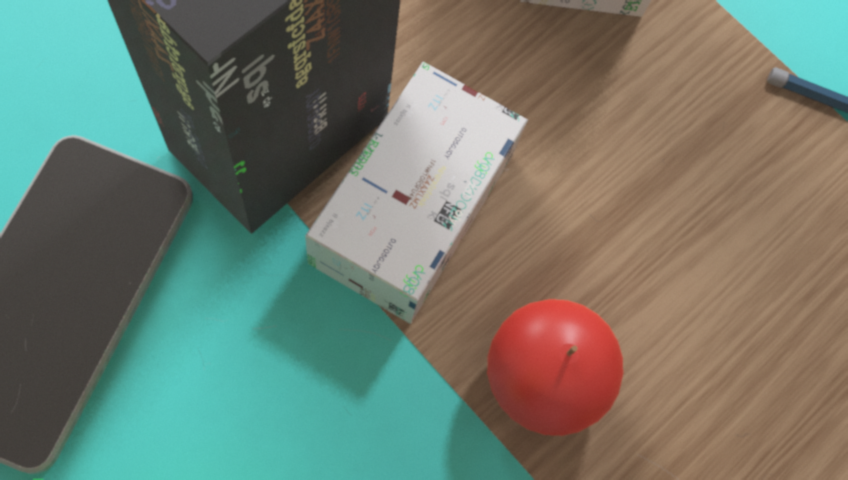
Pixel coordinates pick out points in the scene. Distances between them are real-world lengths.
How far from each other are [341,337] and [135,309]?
0.101m

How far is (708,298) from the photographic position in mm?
481

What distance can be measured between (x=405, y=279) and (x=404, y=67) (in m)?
0.142

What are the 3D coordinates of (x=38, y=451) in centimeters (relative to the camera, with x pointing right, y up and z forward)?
(-17.5, -9.6, 42.0)

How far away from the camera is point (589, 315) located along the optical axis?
16.55 inches

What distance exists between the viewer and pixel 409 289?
423 mm

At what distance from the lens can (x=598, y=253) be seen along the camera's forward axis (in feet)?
1.587

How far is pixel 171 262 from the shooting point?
0.463 metres

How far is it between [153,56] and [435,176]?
0.144m

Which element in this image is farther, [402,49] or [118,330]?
[402,49]

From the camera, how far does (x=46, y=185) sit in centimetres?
46.2

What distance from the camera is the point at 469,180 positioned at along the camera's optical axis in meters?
0.444

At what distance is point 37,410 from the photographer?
426 millimetres

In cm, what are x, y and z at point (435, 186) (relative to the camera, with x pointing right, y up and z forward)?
(0.5, 2.5, 44.1)

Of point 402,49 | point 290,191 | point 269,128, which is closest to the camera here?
point 269,128

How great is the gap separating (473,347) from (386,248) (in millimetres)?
73

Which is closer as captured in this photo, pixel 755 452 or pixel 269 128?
pixel 269 128
